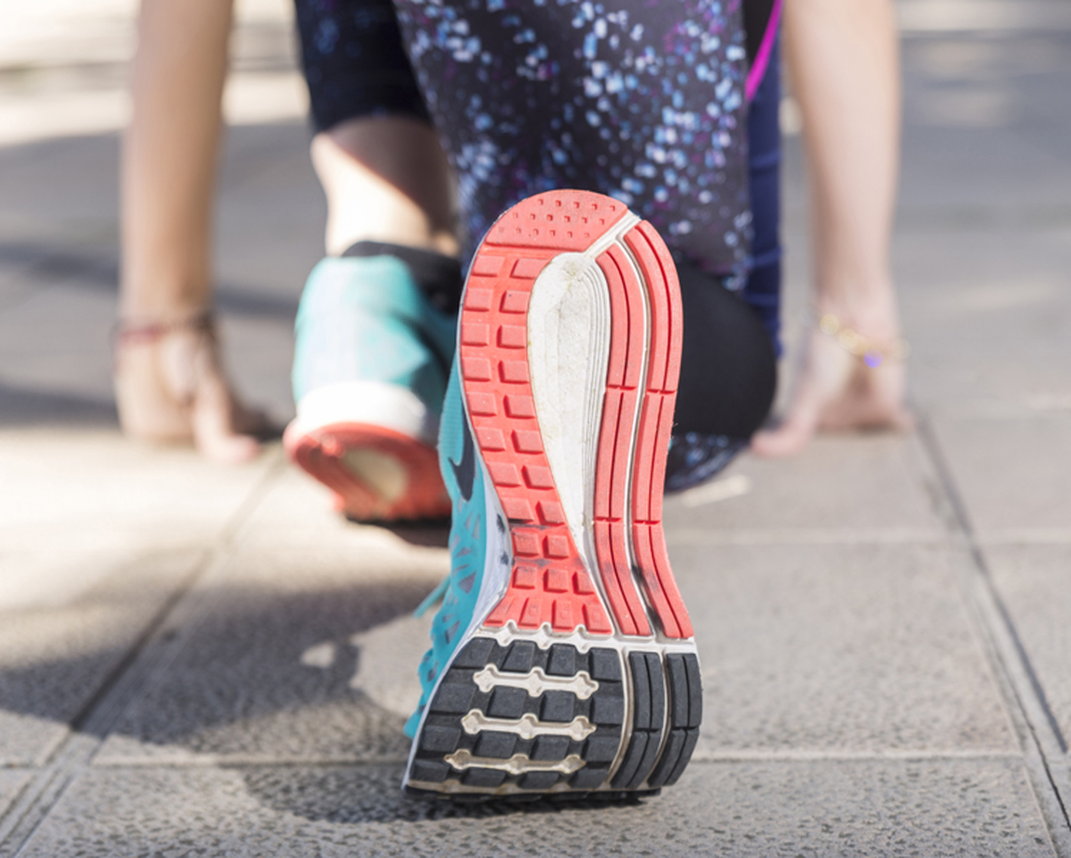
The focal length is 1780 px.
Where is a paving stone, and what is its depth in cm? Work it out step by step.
Location: (556, 831)
Edge pixels: (42, 824), (1035, 810)
Span in the image = √((1035 - 42)² + (824 - 810)²) = 993 px
Actual span ≈ 36.7 cm
Depth = focal length × actual span / span in the image = 1780 × 36.7 / 993 = 65.8 cm
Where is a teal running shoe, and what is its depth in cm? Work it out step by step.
Location: (559, 521)
Edge pixels: (546, 791), (572, 190)
Span in the image = √((572 - 546)² + (791 - 190)²) = 602 px
Actual span ≈ 21.3 cm
Depth = focal length × actual span / span in the image = 1780 × 21.3 / 602 = 63.0 cm
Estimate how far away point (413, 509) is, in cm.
81.0
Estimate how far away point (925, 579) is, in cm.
84.7
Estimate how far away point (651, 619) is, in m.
0.635
